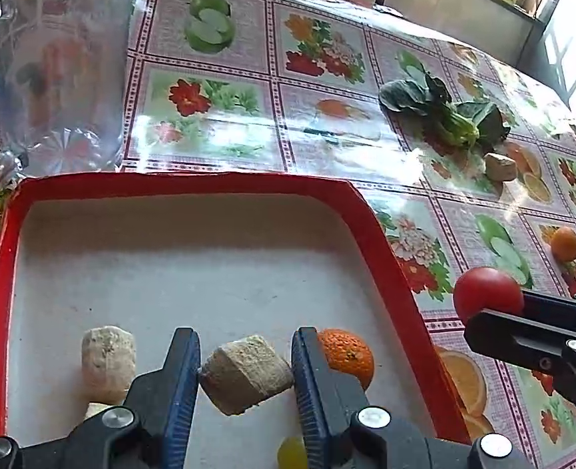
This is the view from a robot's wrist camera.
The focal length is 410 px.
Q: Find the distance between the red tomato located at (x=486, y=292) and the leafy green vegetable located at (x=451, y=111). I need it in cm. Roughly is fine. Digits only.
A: 30
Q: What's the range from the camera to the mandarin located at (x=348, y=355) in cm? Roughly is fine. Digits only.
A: 18
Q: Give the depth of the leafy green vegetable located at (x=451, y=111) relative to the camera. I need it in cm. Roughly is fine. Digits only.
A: 40
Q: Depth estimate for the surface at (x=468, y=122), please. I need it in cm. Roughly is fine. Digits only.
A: 38
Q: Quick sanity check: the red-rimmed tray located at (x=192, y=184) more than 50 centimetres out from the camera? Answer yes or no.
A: no
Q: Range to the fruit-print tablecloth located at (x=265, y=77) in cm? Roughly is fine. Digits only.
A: 36
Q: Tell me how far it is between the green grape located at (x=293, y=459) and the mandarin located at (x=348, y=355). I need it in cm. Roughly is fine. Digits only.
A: 5
